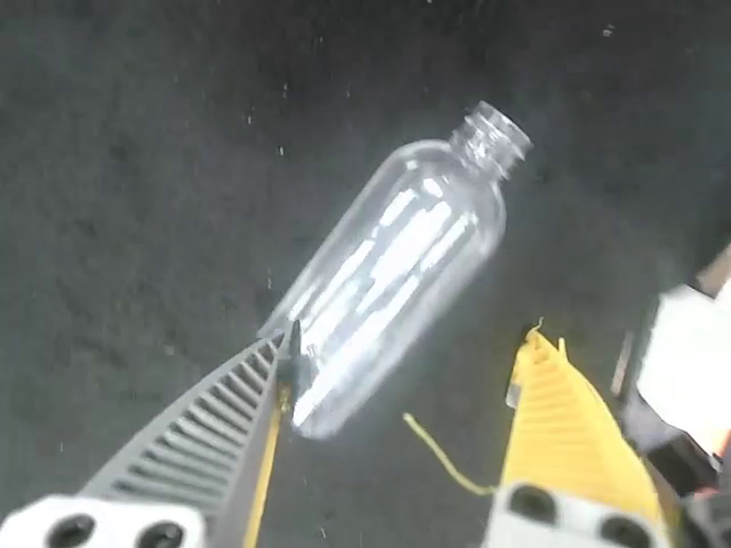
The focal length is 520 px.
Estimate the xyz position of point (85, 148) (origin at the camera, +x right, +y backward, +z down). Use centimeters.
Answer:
(-8.1, -15.9, -3.6)

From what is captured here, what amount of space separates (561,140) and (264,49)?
0.323ft

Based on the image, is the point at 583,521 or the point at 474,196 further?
the point at 474,196

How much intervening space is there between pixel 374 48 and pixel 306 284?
8.1 centimetres

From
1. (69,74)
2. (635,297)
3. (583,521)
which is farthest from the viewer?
(635,297)

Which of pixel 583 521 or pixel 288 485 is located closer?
pixel 583 521

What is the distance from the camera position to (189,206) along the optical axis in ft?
0.554

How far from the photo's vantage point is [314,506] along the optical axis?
0.232 metres

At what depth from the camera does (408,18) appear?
0.500 ft

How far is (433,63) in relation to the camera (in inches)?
6.22

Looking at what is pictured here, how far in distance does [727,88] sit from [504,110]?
7.4 cm

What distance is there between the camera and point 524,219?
7.16 inches

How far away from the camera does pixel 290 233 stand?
0.176m

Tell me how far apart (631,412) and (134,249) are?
208 millimetres

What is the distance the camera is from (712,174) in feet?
0.590

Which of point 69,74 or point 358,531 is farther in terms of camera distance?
point 358,531

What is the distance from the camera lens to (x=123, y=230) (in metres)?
0.171

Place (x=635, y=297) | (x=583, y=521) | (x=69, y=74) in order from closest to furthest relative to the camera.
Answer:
(x=583, y=521)
(x=69, y=74)
(x=635, y=297)

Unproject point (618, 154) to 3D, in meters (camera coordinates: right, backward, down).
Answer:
(0.089, -0.175, -0.038)

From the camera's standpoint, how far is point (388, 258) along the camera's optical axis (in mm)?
181

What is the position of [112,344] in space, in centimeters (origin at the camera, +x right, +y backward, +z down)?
(-8.7, -19.0, 2.8)

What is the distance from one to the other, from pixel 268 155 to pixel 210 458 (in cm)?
10.1

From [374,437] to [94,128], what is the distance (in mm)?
156
